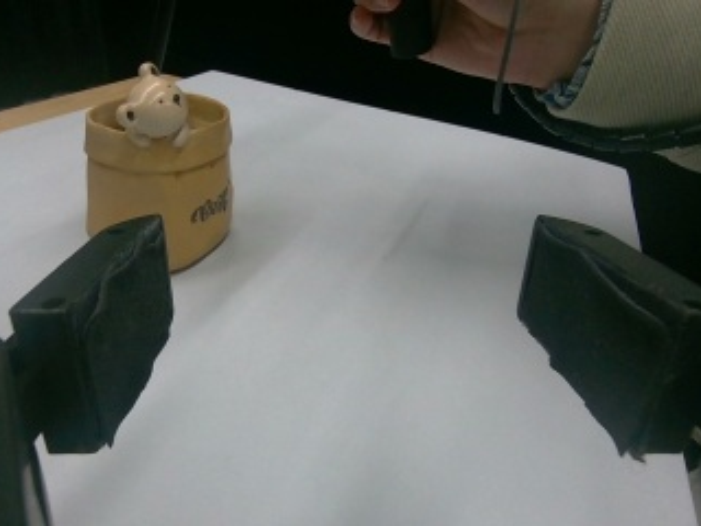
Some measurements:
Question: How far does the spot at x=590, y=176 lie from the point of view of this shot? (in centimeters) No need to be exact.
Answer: 48 cm.

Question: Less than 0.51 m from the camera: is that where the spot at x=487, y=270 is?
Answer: Yes.

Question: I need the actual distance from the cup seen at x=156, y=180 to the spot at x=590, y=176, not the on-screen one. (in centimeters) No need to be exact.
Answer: 42 cm.

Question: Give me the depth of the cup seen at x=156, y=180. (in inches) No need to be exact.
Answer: 9 in.

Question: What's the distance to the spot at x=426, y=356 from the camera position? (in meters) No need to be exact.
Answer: 0.23 m.

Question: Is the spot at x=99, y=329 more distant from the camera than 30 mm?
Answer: Yes.

